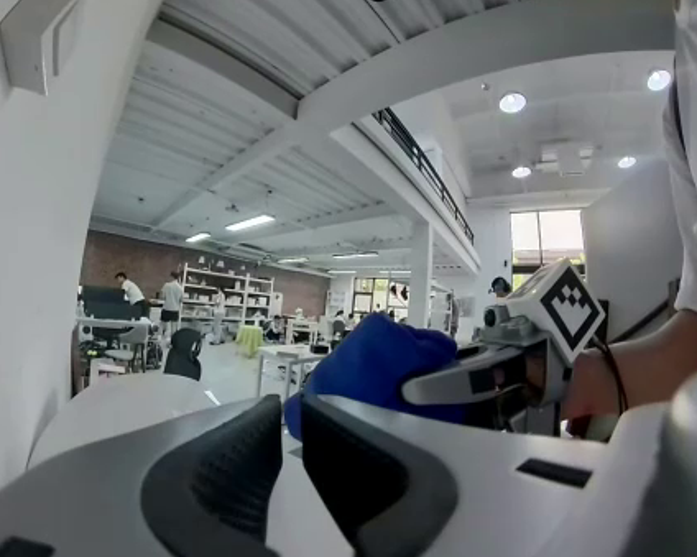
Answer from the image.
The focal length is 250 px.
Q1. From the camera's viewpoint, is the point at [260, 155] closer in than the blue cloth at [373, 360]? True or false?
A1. false

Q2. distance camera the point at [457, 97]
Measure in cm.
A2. 420

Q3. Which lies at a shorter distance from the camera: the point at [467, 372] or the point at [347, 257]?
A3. point at [467, 372]

